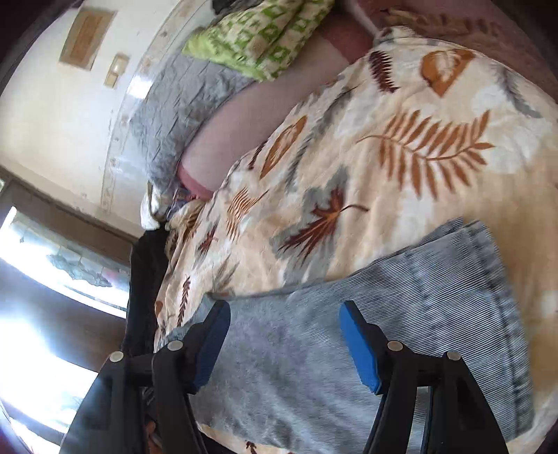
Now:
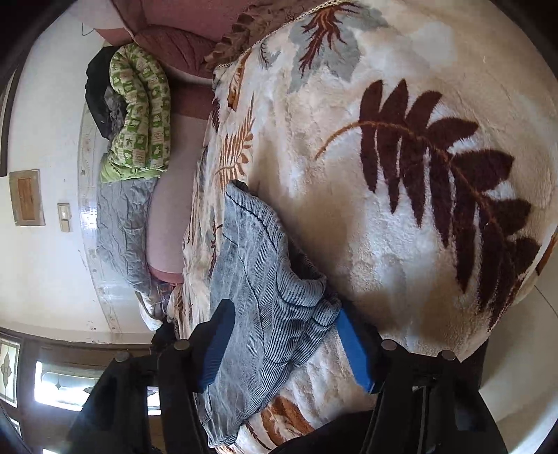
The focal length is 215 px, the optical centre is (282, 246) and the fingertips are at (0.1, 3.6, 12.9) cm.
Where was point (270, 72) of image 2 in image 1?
[525, 121]
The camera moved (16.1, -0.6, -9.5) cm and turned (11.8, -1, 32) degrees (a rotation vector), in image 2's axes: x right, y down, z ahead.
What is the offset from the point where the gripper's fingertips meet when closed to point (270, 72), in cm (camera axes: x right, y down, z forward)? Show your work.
In image 1: (525, 121)
Lens distortion: too large to triangulate
Depth by eye ≈ 19.8 cm
Right of the camera ≈ -1.5 cm
Down from the camera ≈ -21.3 cm
From the fingertips = (right, down, depth) − fingertips = (-1.5, -21.3, 19.8) − (0.1, 3.6, 12.9) = (-1.6, -24.9, 6.9) cm
Between the fingers? no
